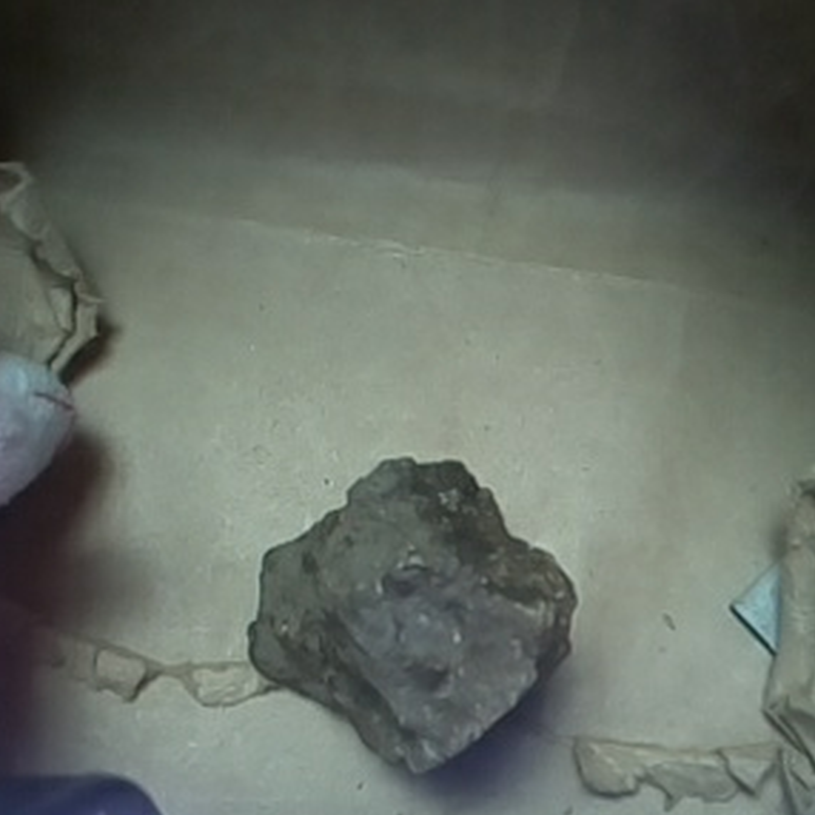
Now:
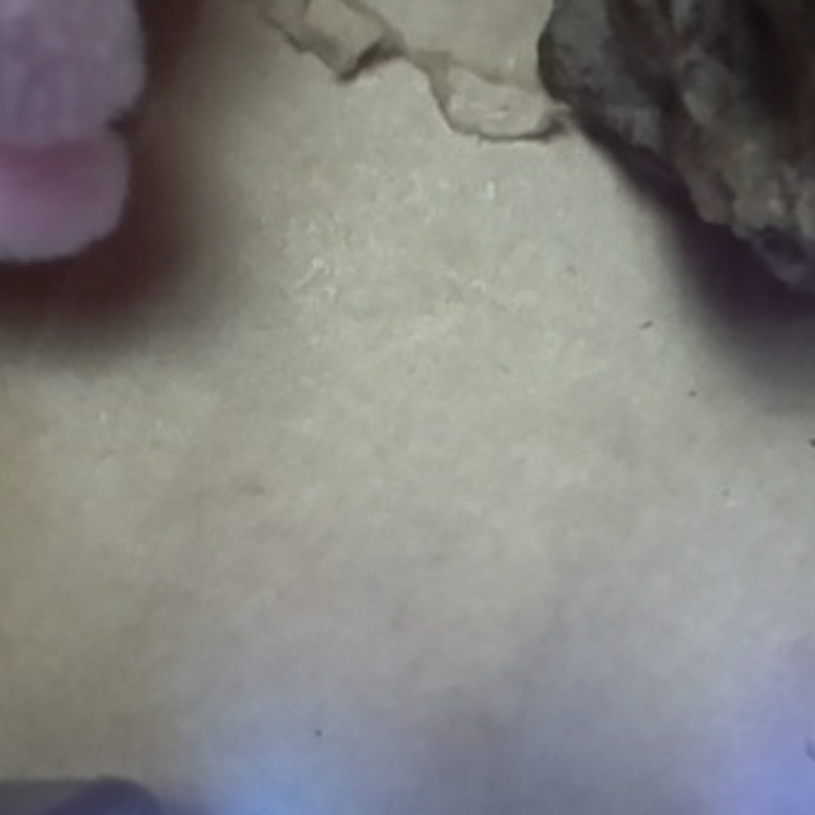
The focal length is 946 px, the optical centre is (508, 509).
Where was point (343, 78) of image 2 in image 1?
[129, 700]
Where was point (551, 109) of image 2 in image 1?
[264, 681]
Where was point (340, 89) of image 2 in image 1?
[129, 707]
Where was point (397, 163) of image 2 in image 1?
[178, 739]
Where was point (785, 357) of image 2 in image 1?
[448, 779]
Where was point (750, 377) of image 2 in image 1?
[431, 798]
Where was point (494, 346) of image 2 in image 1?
out of view
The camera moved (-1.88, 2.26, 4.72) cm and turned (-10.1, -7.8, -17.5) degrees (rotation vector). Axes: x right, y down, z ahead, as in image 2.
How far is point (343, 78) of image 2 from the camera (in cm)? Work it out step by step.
In image 1: (129, 700)
Lens distortion: small
With the camera's turn undone = (129, 700) rotated by (10.1, 7.8, 17.5) degrees = (260, 432)
Parallax in y = 432 - 78 = 354 px
Pixels from centre = 432 - 509 = -77 px
Depth = (focal length × move down - pixels from centre × move ahead) / parallax = (946 × 2.26 - (-77) × 4.72) / 354 = (2137.96 - (-363.44)) / 354 = 2501.4 / 354 = 7.1 cm
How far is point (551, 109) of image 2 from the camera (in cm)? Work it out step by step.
In image 1: (264, 681)
Lens distortion: small
With the camera's turn undone = (264, 681) rotated by (10.1, 7.8, 17.5) degrees = (384, 453)
Parallax in y = 453 - 109 = 344 px
Pixels from centre = 453 - 509 = -56 px
Depth = (focal length × move down - pixels from centre × move ahead) / parallax = (946 × 2.26 - (-56) × 4.72) / 344 = (2137.96 - (-264.32)) / 344 = 2402.28 / 344 = 7.0 cm
